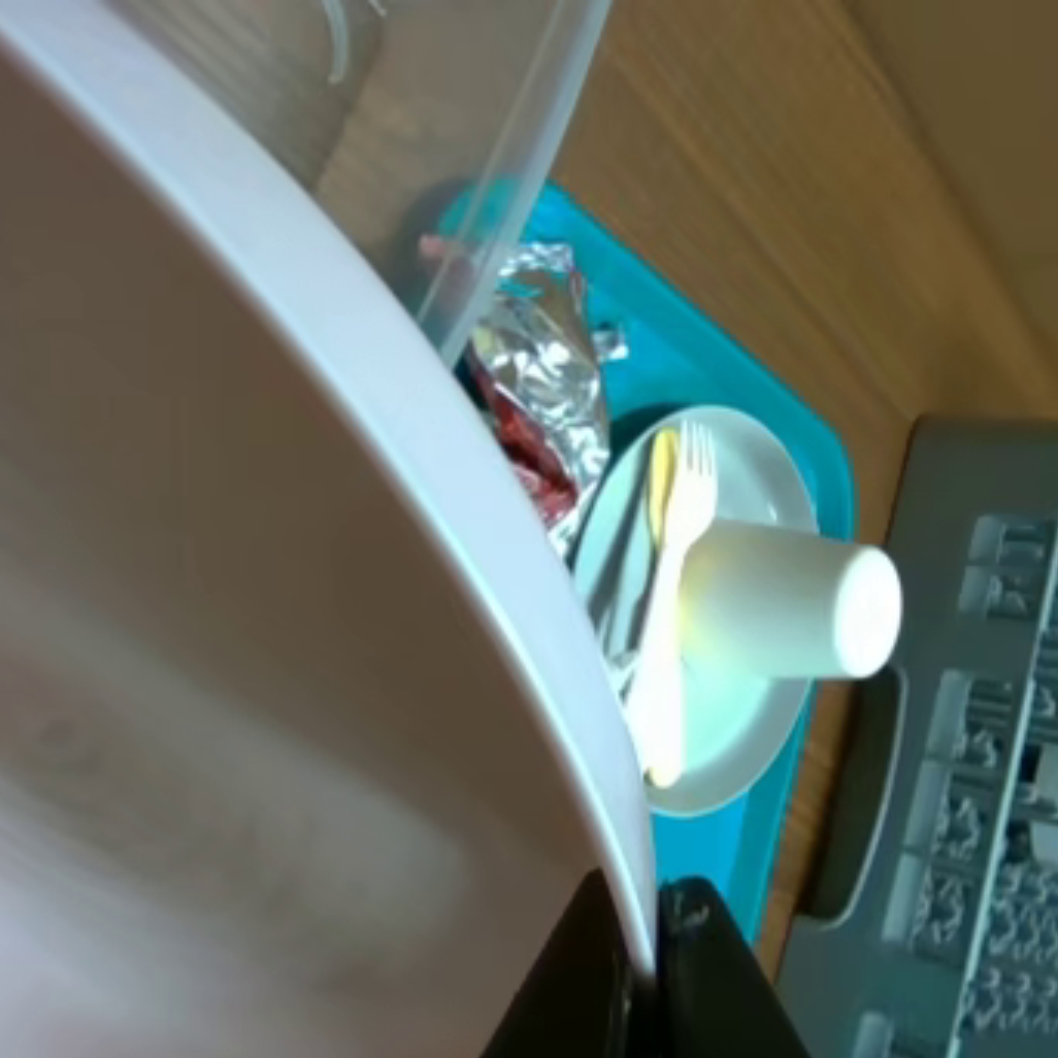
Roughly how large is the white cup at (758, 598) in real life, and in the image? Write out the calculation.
Real span ≈ 9.7 cm
Edges: (682, 586), (899, 622)
Span in the image = √((899 - 682)² + (622 - 586)²) = 220 px
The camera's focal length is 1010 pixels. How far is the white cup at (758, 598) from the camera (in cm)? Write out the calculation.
Distance from the camera = focal length · real span / span in the image = 1010 · 9.7 / 220 = 44.5 cm
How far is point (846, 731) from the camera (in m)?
0.599
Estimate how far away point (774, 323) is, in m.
0.520
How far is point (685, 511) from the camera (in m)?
0.440
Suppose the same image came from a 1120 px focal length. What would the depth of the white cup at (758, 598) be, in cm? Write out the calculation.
Distance from the camera = focal length · real span / span in the image = 1120 · 9.7 / 220 = 49.4 cm
